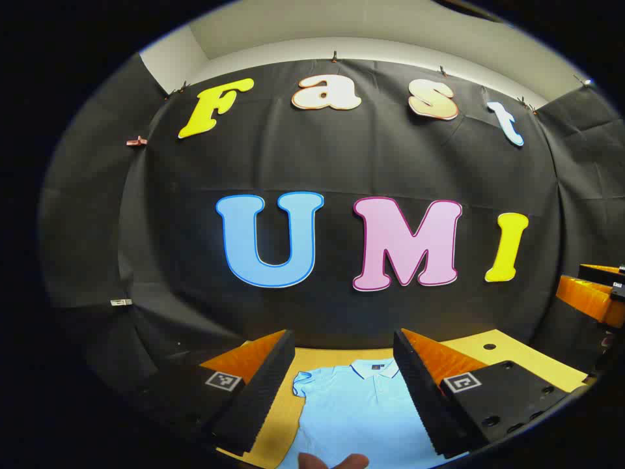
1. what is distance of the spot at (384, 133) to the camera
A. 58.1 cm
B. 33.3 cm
A
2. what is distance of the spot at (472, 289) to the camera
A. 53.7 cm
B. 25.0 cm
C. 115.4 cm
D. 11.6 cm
A
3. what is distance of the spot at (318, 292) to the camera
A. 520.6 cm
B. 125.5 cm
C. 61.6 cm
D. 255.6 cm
C
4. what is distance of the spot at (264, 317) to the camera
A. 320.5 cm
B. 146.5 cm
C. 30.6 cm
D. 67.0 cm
D
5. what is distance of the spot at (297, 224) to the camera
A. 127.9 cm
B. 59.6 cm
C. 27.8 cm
B
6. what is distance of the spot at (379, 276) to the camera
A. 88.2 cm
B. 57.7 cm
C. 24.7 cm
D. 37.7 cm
B
